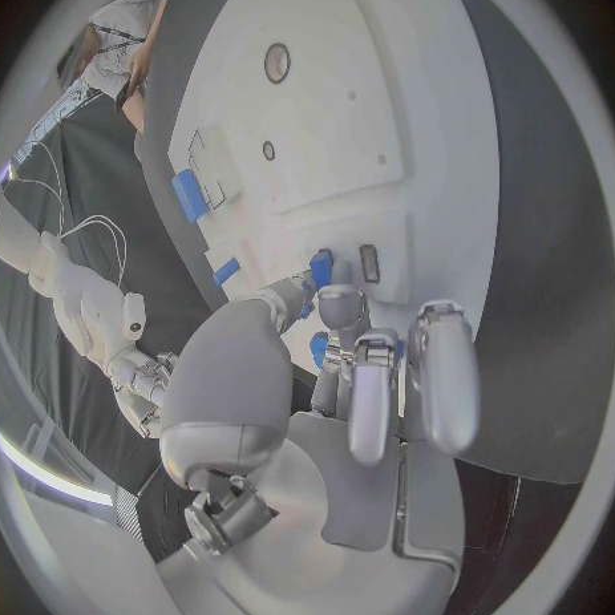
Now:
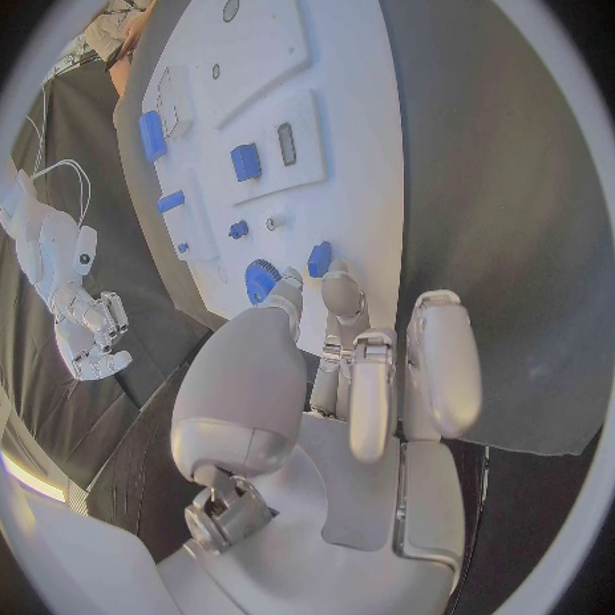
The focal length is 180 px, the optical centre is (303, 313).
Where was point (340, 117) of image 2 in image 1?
[431, 251]
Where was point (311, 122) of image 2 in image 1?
[401, 255]
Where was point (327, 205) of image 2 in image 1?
[404, 317]
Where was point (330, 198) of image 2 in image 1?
[408, 314]
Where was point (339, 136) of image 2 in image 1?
[426, 268]
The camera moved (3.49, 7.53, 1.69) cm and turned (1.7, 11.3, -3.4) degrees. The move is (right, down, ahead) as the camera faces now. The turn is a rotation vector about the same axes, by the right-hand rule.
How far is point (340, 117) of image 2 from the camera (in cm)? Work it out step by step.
In image 1: (431, 251)
Lens distortion: too large to triangulate
Depth by eye ≈ 8.5 cm
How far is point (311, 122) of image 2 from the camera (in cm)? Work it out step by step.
In image 1: (401, 255)
Lens distortion: too large to triangulate
Depth by eye ≈ 9.0 cm
